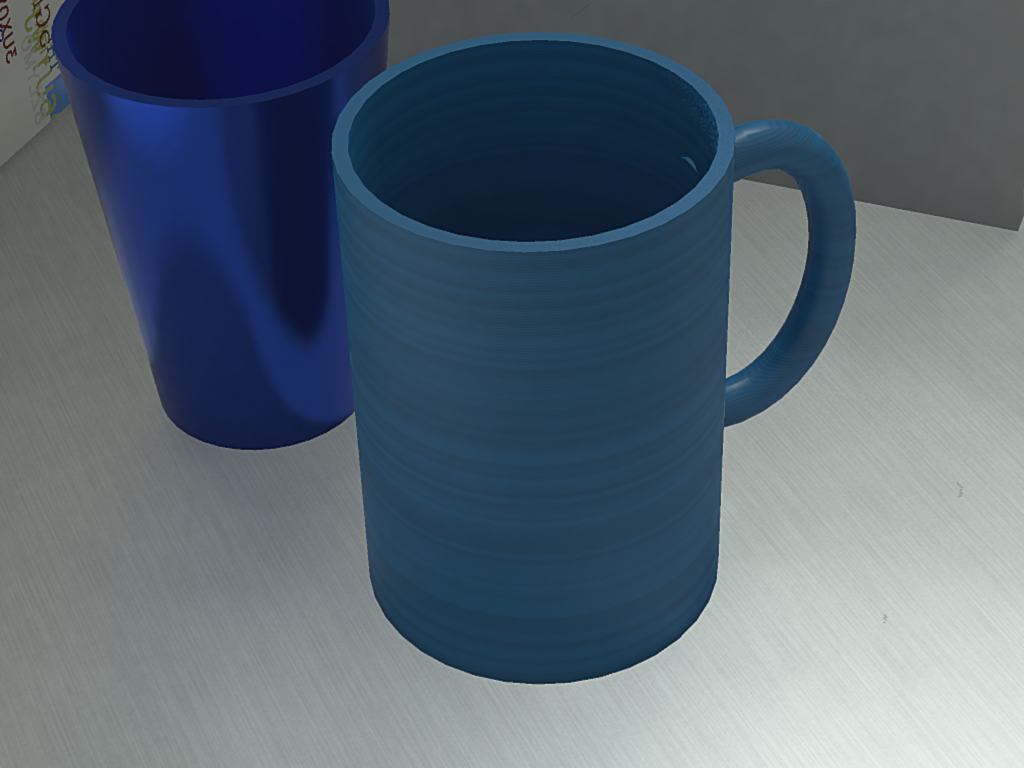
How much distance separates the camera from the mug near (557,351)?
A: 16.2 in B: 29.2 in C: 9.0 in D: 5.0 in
A
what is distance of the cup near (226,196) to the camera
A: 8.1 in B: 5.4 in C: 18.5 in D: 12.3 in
C
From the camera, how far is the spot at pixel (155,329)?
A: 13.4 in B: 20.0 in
B
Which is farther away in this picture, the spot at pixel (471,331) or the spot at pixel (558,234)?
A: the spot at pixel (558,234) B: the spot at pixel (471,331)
A
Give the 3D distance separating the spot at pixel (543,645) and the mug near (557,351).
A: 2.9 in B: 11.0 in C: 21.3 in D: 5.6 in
A
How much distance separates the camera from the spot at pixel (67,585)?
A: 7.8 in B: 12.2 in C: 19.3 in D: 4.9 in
C
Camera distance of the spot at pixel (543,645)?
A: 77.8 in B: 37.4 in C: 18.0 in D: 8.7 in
C
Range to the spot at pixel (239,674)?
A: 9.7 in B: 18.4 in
B
